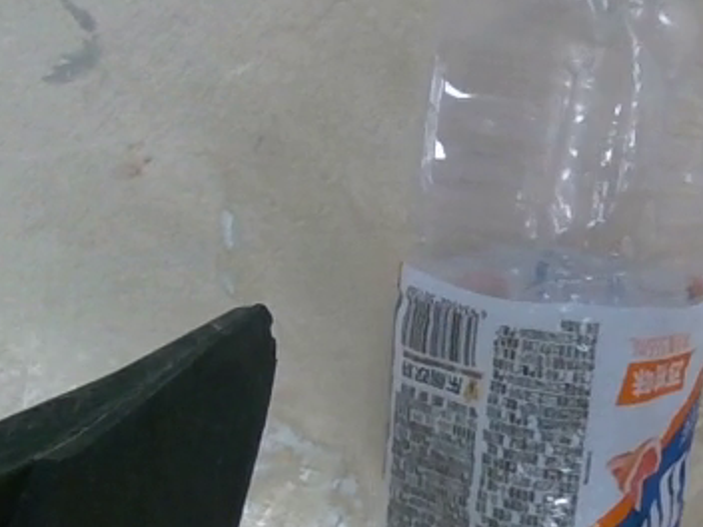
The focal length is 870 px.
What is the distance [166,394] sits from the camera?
11.4 centimetres

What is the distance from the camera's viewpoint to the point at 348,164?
0.229 metres

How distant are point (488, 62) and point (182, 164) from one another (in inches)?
3.22

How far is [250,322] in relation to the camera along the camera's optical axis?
14.5cm

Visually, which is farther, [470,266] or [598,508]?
[470,266]

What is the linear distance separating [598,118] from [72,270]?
0.459ft

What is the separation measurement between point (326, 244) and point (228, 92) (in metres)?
0.045

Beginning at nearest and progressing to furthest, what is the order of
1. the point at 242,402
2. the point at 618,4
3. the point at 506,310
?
the point at 242,402, the point at 506,310, the point at 618,4

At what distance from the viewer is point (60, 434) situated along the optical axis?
98 millimetres

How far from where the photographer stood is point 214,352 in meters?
0.128

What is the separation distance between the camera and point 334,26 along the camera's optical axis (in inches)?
8.76

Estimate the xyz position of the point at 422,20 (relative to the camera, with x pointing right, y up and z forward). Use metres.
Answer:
(0.018, 0.063, 0.223)

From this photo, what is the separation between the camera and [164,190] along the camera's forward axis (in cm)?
22.8

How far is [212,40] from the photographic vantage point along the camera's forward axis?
222 mm

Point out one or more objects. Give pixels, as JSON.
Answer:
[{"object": "clear plastic bottle", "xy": [562, 328]}]

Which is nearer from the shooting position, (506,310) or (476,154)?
(506,310)

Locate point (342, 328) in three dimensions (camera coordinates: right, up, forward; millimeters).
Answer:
(-1, -17, 236)

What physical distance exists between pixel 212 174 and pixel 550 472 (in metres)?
0.112
